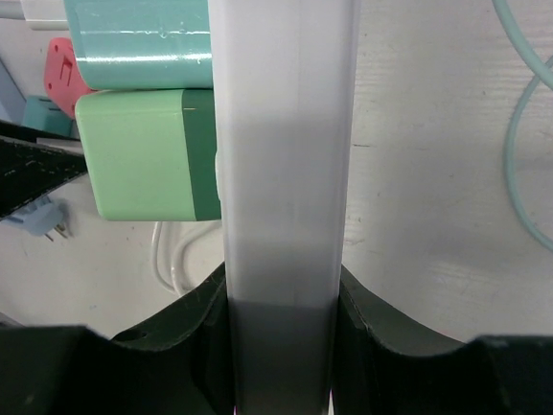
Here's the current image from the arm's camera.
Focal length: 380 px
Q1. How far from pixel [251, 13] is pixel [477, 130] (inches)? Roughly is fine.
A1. 6 in

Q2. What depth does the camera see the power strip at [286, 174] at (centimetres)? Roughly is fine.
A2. 9 cm

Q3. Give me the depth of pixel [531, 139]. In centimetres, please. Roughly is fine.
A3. 17 cm

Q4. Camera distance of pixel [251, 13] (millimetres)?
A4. 75 mm

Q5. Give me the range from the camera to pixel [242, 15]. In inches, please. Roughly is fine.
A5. 3 in

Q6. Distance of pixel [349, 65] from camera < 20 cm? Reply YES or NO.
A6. YES

